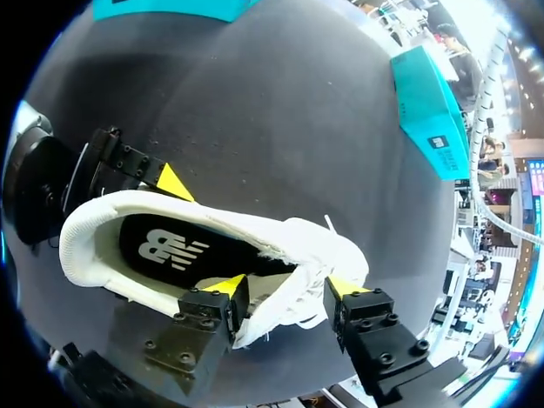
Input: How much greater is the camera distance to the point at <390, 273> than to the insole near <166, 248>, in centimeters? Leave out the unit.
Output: 17.1
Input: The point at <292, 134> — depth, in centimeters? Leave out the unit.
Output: 21.8
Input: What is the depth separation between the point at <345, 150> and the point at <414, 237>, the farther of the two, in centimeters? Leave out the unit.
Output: 9.3
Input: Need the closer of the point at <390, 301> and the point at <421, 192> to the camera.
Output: point at <390, 301>
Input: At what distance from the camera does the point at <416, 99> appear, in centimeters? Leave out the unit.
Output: 27.6
